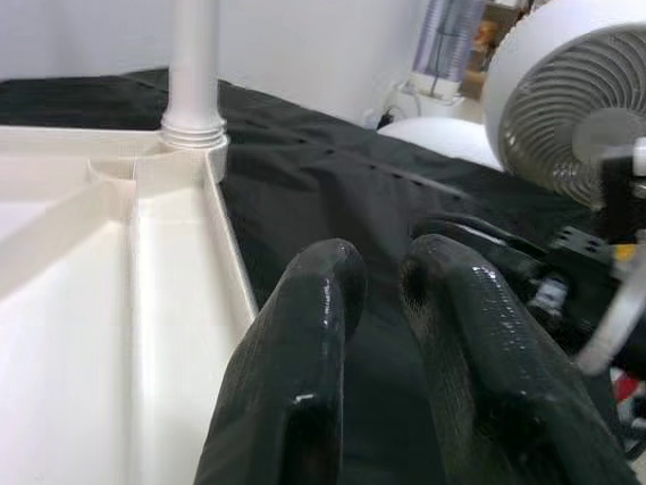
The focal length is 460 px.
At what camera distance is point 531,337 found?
0.204ft

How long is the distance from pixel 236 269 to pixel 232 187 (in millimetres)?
146

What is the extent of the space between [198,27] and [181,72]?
0.04 meters

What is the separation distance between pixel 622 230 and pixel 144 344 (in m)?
0.24

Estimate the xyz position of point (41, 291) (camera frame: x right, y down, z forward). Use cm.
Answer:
(-15.3, 2.6, 25.3)

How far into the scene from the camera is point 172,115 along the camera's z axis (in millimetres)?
365

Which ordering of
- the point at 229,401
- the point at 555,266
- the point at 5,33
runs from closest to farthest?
the point at 229,401 < the point at 555,266 < the point at 5,33

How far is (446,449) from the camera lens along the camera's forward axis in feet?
0.23

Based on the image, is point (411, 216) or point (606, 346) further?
point (411, 216)

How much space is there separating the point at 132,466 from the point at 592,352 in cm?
21.2

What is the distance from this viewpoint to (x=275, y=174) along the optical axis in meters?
0.42

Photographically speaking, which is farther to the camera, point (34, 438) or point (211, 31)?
point (211, 31)

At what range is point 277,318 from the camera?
6.8 cm

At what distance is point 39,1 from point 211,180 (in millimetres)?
323

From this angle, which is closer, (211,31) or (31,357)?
(31,357)

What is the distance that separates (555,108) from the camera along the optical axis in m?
0.47

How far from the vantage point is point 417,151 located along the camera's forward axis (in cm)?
55.7

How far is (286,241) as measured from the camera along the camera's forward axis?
0.33m

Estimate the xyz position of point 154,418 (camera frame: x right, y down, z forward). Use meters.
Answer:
(-0.068, 0.072, 0.190)

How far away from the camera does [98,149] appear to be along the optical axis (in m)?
0.34

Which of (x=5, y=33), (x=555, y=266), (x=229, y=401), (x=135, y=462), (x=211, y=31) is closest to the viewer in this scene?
(x=229, y=401)

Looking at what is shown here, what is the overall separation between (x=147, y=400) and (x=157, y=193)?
0.598 ft

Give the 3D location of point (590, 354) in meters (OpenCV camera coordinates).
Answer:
(0.133, 0.056, 0.223)
